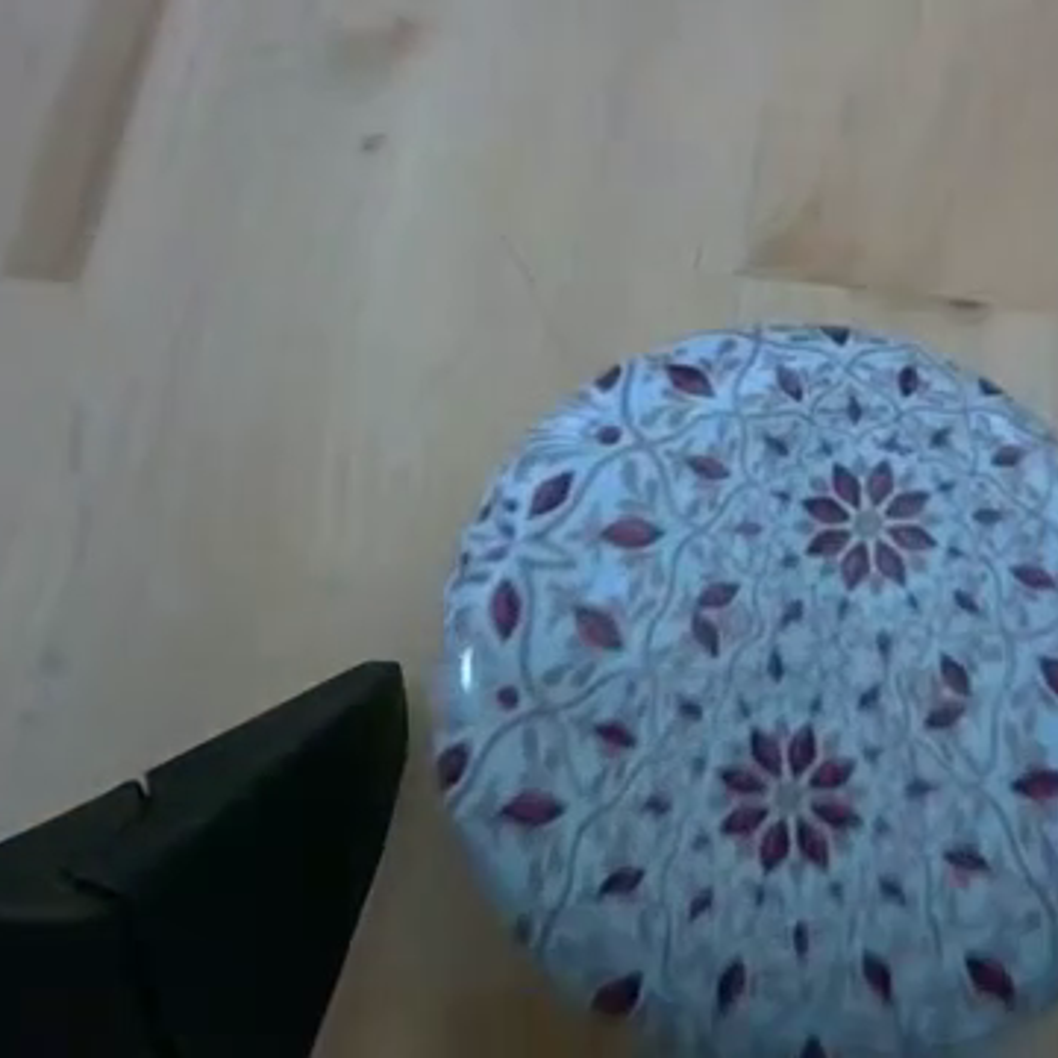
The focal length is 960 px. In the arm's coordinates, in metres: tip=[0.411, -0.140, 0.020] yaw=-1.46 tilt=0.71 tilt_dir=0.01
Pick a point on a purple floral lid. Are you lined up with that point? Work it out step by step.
Purple floral lid: at (812, 718)
Where the gripper would land if lowered vertically: (728, 705)
Gap right in the picture ~ 0.001 m
Gap up in the picture ~ -0.007 m
Picture right, in the arm's axes = (cos(yaw), sin(yaw)) = (cos(-1.46), sin(-1.46)) = (0.111, -0.994)
Picture up, in the arm's axes = (-sin(yaw), cos(yaw)) = (0.994, 0.111)
Move = gap right * picture right + gap up * picture up = 0.001 * (0.111, -0.994) + (-0.007) * (0.994, 0.111) = (-0.007, -0.002) m
New position = tip + move = (0.411, -0.140) + (-0.007, -0.002) = (0.404, -0.142) m
Distance to move = sqrt((-0.007)**2 + (-0.002)**2) = 0.007 m
Lined up (within 0.02 m)? 0.007 < 0.02, so yes
